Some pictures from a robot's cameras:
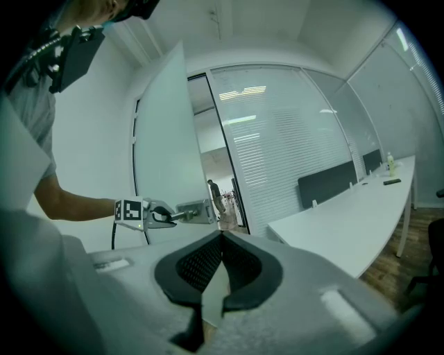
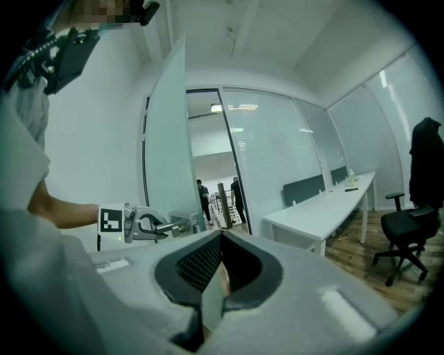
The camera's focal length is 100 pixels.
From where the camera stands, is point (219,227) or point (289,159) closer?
point (289,159)
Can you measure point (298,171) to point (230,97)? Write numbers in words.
one hundred fifteen centimetres
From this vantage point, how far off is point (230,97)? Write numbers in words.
one hundred three centimetres
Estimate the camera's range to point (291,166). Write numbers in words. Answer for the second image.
one hundred three centimetres
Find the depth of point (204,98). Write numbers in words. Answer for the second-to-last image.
two hundred ten centimetres
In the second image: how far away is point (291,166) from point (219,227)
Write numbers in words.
two hundred thirty-six centimetres
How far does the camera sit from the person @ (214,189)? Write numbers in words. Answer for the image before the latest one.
sixty-nine centimetres
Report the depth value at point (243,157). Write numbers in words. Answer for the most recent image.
ninety-four centimetres
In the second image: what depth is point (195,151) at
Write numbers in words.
two hundred fifty-six centimetres
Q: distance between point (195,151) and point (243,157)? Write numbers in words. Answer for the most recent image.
one hundred ninety centimetres
